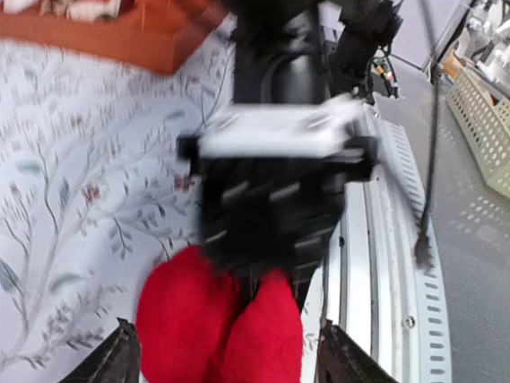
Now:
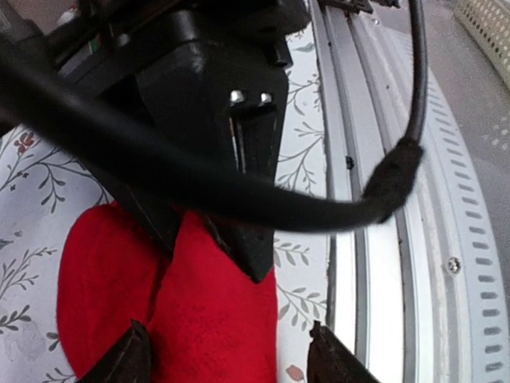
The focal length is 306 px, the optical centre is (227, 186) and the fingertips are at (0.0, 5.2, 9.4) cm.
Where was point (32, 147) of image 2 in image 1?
[101, 202]
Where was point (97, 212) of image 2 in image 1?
[170, 262]
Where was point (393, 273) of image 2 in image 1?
[365, 323]
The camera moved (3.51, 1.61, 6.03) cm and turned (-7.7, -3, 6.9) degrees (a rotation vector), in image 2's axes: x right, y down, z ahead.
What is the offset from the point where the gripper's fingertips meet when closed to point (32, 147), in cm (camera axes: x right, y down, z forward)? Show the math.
Same point in image 1: (101, 202)
Lens distortion: too large to triangulate
Depth ≈ 16.0 cm
Right of the camera ≈ -11.9 cm
Down from the camera ≈ -2.4 cm
Offset = (right, down, depth) - fingertips = (-11.9, -2.4, 16.0) - (0.0, 5.2, 9.4) = (-11.9, -7.6, 6.6) cm
Is that point where the fingertips would close? no
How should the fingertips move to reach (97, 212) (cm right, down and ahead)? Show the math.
Same point in image 1: (170, 262)
Lens distortion: small
Without the rotation = (170, 262) rotated by (7.7, 3, -6.9) degrees = (194, 224)
Parallax in x = 194 - 97 = 97 px
Pixels from centre = 194 - 227 = -33 px
Depth = (focal length * move right - pixels from centre * move ahead) / parallax = (306 * 3.51 - (-33) * 6.03) / 97 = (1074.06 - (-198.99)) / 97 = 1273.05 / 97 = 13.1 cm
Right of the camera ≈ -6.0 cm
Down from the camera ≈ 1.2 cm
Offset = (right, down, depth) - fingertips = (-6.0, 1.2, 13.1) - (0.0, 5.2, 9.4) = (-6.0, -4.0, 3.7) cm
Is that point where the fingertips would close? no
